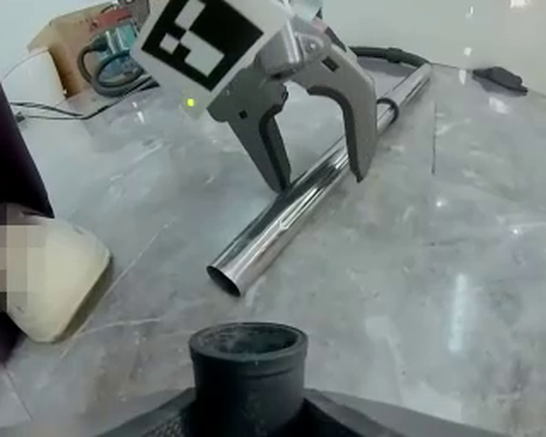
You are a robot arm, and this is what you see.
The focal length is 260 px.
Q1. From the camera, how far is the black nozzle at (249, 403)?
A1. 7.3 cm

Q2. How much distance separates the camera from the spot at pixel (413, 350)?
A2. 14.3 cm

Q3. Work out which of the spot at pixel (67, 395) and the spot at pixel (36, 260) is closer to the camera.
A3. the spot at pixel (67, 395)

